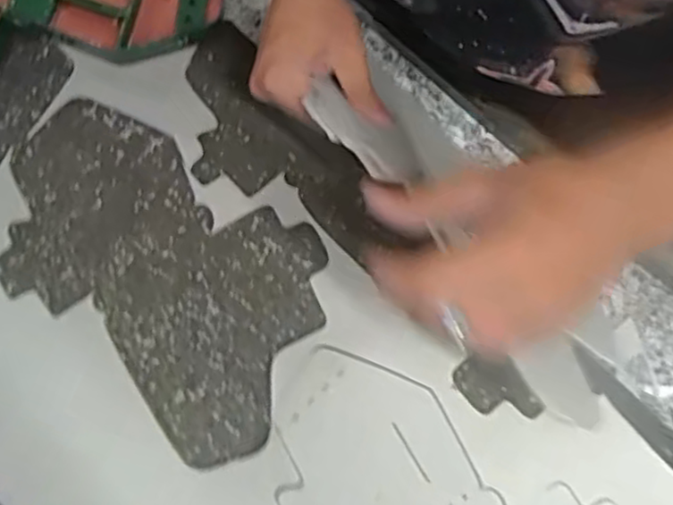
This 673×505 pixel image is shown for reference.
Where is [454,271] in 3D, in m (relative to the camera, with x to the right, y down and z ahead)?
(0.051, 0.005, 0.326)

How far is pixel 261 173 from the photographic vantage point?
1.980ft

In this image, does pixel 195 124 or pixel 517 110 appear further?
pixel 195 124

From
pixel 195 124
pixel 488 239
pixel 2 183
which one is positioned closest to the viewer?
pixel 488 239

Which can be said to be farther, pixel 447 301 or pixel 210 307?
pixel 210 307

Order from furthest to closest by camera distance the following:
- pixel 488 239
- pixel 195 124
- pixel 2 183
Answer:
1. pixel 195 124
2. pixel 2 183
3. pixel 488 239

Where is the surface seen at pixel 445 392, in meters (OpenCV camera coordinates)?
(0.083, 0.103, 0.595)

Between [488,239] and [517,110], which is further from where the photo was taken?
[517,110]

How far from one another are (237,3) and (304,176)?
0.603ft

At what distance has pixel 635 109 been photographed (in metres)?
0.556

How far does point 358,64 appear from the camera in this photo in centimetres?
46.7

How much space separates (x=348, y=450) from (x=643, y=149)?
0.338 meters

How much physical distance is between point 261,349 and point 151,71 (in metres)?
0.278

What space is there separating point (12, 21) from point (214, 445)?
1.280 ft

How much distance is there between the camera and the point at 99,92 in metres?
0.605

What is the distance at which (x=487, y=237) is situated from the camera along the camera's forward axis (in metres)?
0.327

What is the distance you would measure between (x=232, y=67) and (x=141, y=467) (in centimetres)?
34.0

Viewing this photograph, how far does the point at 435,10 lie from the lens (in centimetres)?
43.8

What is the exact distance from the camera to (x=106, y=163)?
0.595 m

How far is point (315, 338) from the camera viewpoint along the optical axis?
589 millimetres

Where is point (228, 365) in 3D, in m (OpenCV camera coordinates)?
(-0.088, 0.084, 0.590)

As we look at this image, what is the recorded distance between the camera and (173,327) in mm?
590

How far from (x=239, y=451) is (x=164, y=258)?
0.525 feet
